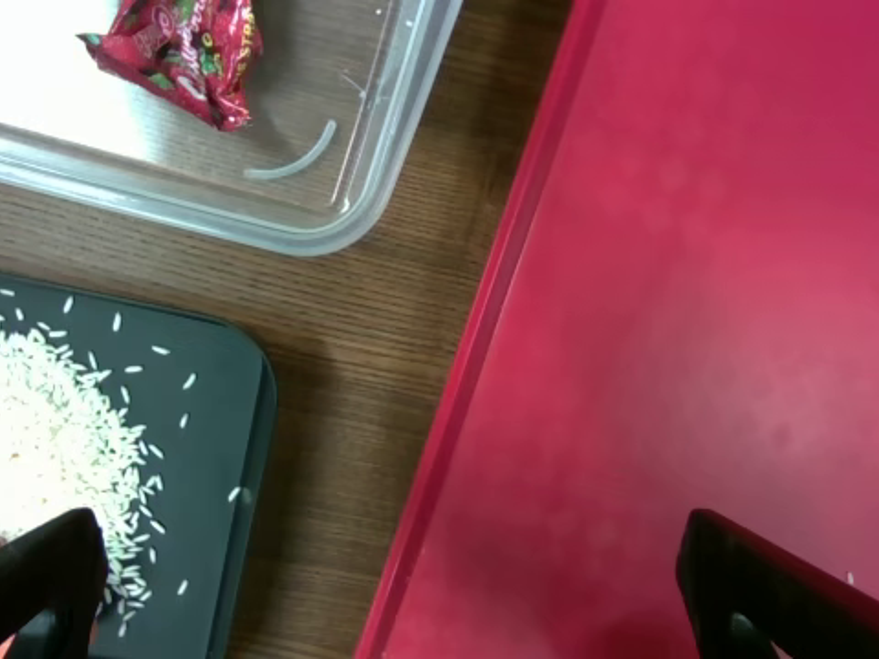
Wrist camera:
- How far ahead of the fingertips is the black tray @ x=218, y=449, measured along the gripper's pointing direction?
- About 11.8 centimetres
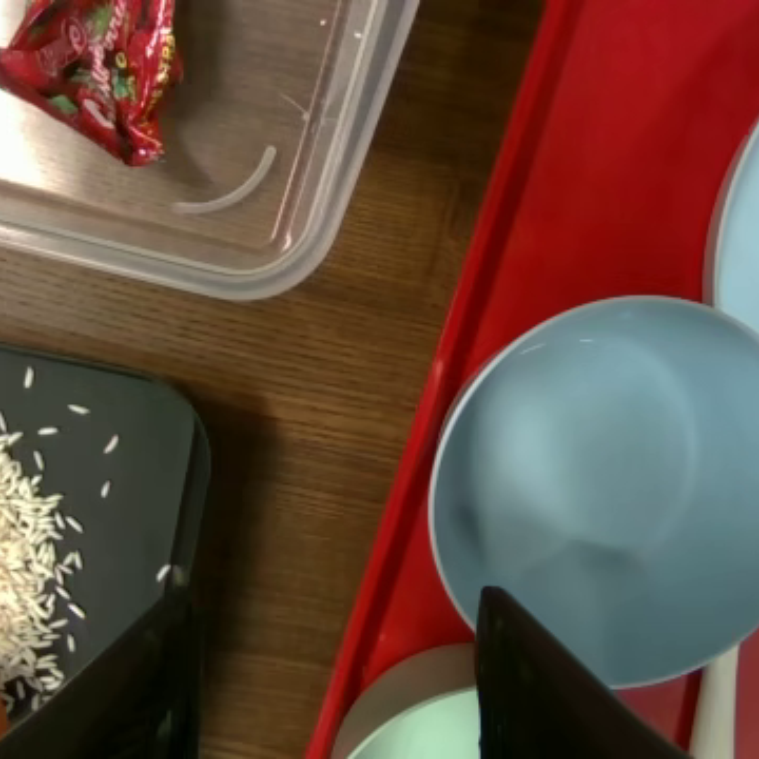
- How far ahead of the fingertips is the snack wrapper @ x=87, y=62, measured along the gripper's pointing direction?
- About 13.0 centimetres
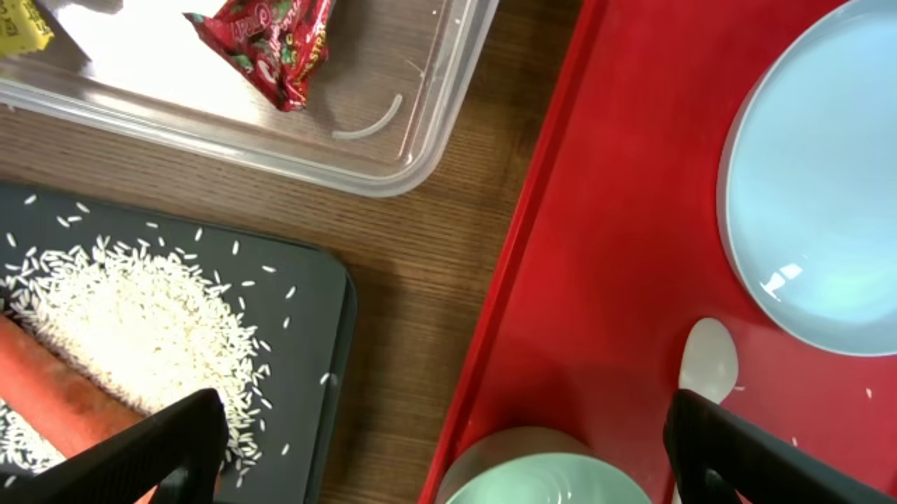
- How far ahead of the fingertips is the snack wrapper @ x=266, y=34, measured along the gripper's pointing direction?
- About 13.6 centimetres
